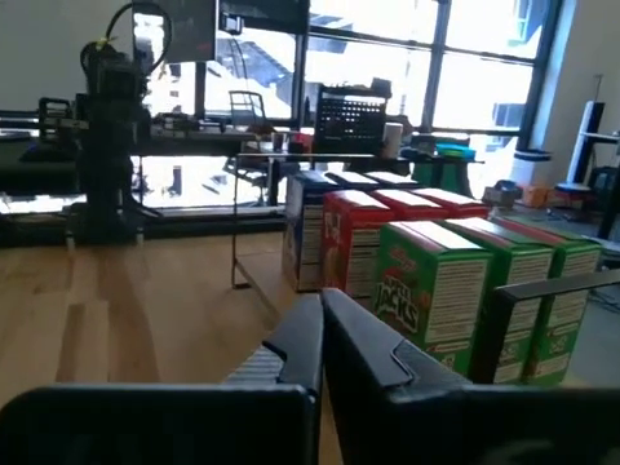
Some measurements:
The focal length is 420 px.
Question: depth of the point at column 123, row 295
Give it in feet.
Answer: 1.7 feet

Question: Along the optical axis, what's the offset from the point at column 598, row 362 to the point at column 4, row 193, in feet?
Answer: -3.7 feet

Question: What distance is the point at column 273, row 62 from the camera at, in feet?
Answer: 12.5 feet

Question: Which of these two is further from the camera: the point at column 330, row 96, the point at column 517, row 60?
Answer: the point at column 517, row 60

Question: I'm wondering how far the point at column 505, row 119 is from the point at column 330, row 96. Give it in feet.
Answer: 10.5 feet

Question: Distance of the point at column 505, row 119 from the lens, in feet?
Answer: 15.8 feet

